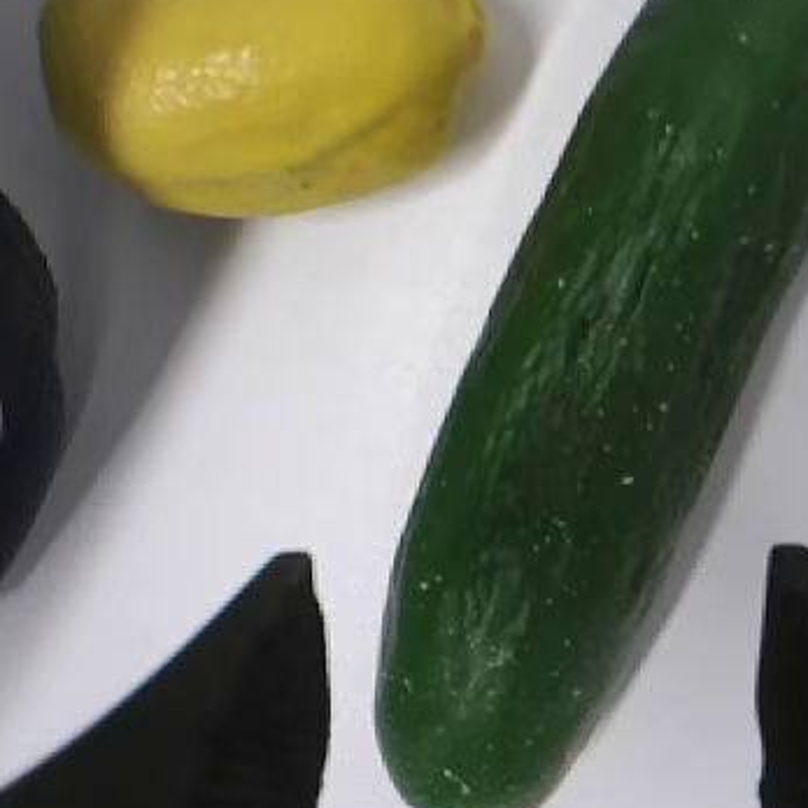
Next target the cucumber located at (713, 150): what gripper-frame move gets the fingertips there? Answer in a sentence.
It needs 27 millimeters to the right, 36 millimeters up and 64 millimeters forward.
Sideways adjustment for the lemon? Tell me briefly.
Something like 39 millimeters to the left.
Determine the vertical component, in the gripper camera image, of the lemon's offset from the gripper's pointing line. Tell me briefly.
Approximately 48 millimeters up.
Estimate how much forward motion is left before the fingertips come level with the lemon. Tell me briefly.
Roughly 82 millimeters ahead of the tips.
